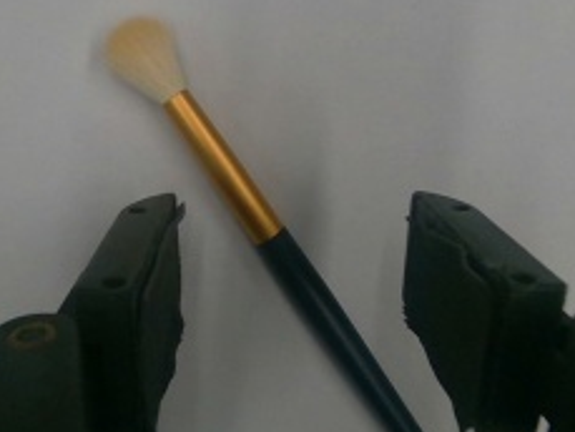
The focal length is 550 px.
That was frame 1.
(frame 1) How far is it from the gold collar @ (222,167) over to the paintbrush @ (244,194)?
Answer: 0.3 inches
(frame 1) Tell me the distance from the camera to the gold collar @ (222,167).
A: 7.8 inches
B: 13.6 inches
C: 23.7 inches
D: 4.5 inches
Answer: D
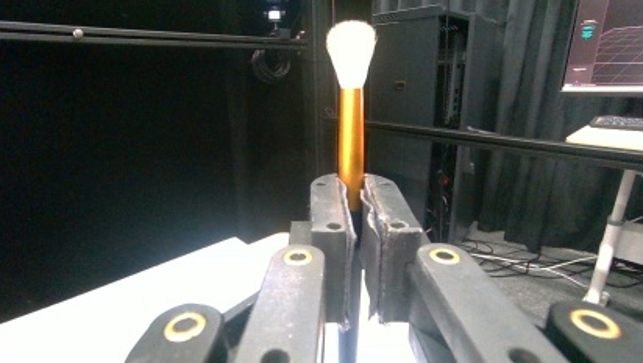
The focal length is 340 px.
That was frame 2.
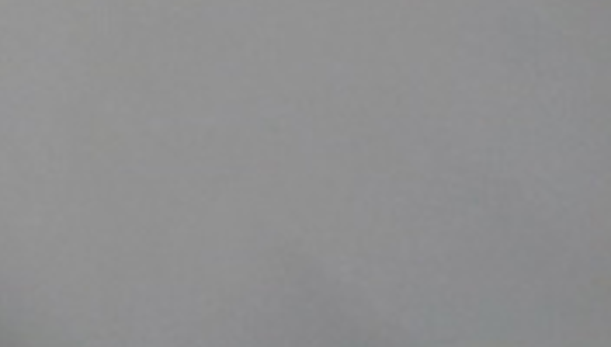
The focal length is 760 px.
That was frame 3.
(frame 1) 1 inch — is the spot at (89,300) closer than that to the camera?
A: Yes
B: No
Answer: B
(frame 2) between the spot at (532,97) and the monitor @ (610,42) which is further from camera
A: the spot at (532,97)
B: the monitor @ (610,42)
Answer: A
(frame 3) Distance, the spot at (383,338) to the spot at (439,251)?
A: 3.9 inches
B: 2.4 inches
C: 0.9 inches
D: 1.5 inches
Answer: D
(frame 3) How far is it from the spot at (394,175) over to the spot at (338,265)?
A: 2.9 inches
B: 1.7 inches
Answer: B
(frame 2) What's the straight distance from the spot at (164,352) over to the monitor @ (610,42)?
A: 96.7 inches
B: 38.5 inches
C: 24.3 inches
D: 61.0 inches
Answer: D
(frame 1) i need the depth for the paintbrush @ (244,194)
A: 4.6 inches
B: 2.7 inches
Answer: A
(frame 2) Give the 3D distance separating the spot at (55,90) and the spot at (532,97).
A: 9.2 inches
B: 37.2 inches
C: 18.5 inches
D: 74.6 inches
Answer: D
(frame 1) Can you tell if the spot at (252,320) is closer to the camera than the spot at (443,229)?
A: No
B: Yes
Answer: A
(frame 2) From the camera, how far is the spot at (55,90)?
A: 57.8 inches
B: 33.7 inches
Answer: B
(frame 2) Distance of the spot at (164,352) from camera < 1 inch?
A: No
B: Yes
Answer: A
